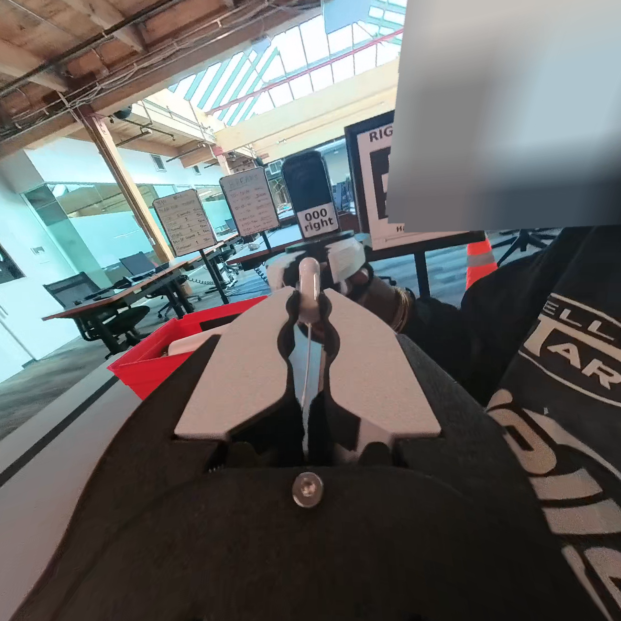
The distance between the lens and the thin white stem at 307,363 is 1.6 ft.
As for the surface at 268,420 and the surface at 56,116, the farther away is the surface at 56,116.
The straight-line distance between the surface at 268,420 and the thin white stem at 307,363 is 1.4 ft.
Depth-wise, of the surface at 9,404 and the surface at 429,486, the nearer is the surface at 429,486.
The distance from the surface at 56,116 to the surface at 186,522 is 18.8 ft.
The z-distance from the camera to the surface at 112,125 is 15.7 ft.
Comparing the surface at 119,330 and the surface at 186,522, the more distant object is the surface at 119,330.
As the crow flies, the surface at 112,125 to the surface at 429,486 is 22.7 ft.
